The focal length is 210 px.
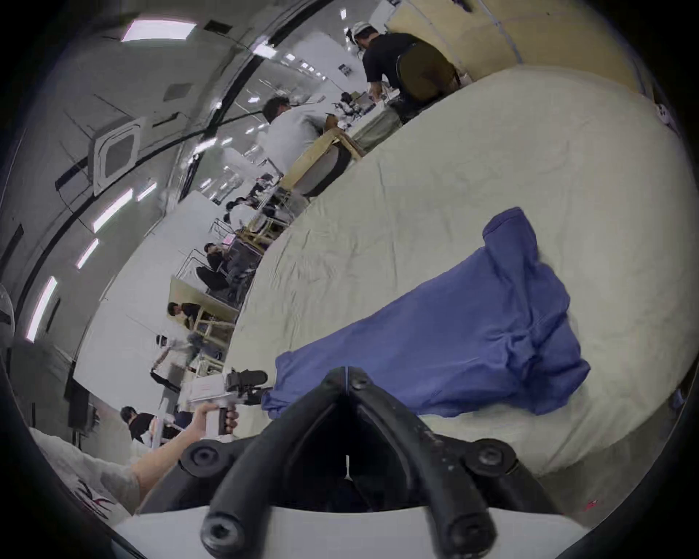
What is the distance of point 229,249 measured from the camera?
3545 millimetres

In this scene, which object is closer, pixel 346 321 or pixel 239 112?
pixel 346 321

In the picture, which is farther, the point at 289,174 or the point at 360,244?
the point at 289,174

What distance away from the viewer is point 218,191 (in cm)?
618.1

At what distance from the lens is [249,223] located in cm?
309.1

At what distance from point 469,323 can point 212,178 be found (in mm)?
8534

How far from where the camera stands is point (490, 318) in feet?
0.617

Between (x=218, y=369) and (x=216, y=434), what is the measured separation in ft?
9.517

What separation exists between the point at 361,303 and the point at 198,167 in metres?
8.507

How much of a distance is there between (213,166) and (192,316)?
6017mm

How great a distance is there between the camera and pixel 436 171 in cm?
42.0

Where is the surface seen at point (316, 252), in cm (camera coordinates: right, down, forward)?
(-11.0, -9.3, 67.7)

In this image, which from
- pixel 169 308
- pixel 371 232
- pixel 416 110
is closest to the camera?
pixel 371 232

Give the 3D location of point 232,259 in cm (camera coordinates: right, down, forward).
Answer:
(-235.3, -40.5, 368.8)

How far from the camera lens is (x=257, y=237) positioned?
3300mm

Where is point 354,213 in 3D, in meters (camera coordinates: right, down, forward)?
(0.014, -0.204, 0.616)

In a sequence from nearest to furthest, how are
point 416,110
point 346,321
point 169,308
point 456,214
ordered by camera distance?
point 456,214 < point 346,321 < point 416,110 < point 169,308

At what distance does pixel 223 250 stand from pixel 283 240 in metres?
3.230

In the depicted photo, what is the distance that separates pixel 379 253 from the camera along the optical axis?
16.73 inches

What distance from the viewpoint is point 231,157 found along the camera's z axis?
575.3 centimetres

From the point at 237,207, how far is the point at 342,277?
11.114ft

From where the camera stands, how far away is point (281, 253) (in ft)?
3.321

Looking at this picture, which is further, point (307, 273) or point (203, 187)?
point (203, 187)
